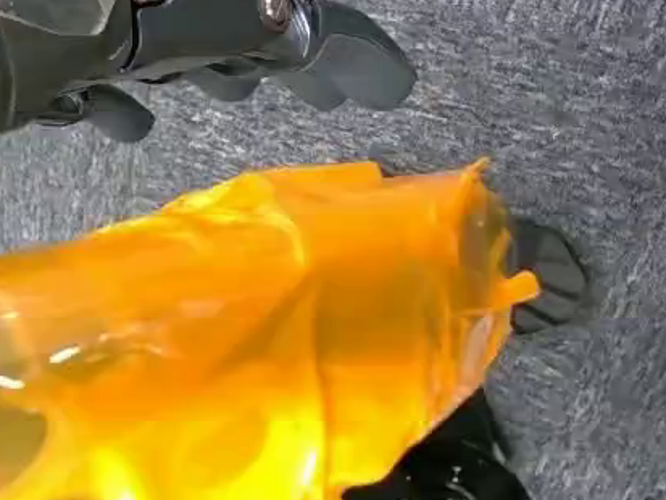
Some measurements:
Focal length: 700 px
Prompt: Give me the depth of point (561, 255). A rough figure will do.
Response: 53 centimetres

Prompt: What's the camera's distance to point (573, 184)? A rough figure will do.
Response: 53 centimetres

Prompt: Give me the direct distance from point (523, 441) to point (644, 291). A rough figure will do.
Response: 15 centimetres

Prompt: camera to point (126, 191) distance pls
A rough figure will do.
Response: 70 centimetres

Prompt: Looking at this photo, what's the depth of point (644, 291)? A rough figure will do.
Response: 52 centimetres

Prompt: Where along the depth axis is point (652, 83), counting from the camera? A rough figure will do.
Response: 49 centimetres

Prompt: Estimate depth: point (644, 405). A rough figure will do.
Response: 54 centimetres

